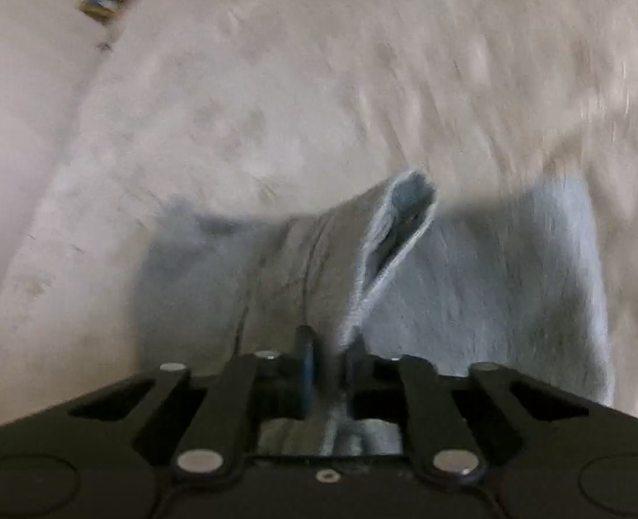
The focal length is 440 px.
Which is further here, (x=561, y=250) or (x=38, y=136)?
(x=38, y=136)

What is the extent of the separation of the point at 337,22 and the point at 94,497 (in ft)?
1.42

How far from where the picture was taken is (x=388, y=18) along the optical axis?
1.125 ft

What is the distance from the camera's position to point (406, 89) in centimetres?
30.2

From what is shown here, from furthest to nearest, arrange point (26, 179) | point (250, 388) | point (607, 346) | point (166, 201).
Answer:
1. point (26, 179)
2. point (166, 201)
3. point (607, 346)
4. point (250, 388)

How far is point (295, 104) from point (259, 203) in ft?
0.32

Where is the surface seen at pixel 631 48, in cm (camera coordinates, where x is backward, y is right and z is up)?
(-19.9, 19.8, 13.1)

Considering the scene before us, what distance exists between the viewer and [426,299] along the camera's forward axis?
22.2 centimetres

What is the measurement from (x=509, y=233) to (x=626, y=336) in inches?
3.14

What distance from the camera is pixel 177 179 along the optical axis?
445 mm

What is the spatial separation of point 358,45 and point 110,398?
359mm

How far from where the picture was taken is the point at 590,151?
0.665 ft

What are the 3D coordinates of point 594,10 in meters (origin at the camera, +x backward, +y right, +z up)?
(-0.221, 0.192, 0.171)

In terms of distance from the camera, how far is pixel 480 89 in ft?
0.86

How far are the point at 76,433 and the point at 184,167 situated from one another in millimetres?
420

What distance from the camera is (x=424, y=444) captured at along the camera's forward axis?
0.06 metres

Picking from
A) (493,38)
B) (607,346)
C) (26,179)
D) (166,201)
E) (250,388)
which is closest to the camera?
(250,388)

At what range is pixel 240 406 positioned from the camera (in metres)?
0.07

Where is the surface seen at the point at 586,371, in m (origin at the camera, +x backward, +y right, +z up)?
(-0.166, 0.120, -0.052)

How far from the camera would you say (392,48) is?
1.069ft

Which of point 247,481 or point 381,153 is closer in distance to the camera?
point 247,481

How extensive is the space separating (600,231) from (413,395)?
0.17 m
